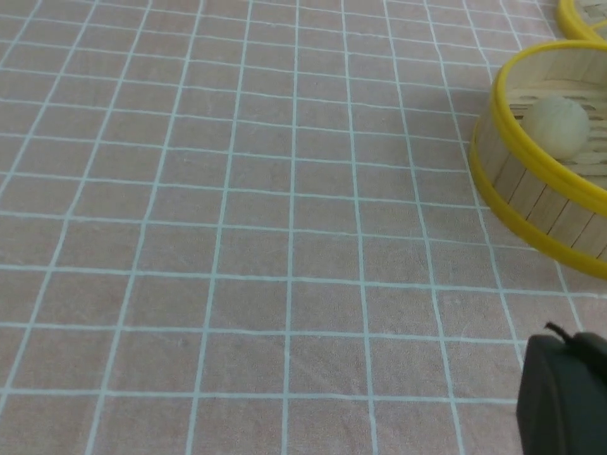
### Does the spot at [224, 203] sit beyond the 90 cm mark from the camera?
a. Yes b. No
b

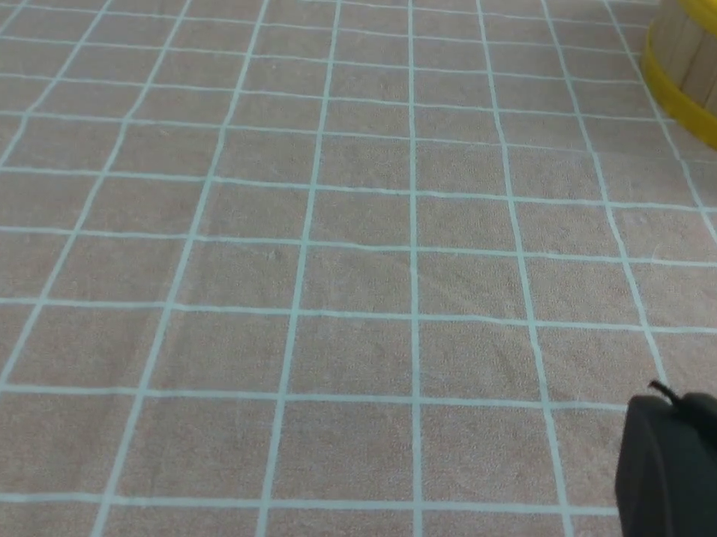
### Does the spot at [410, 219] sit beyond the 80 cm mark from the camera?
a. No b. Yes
a

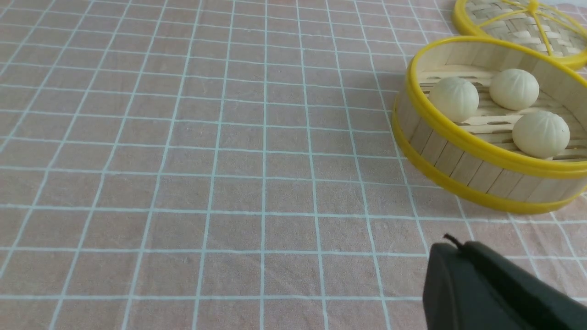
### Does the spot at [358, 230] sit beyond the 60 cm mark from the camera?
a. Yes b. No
b

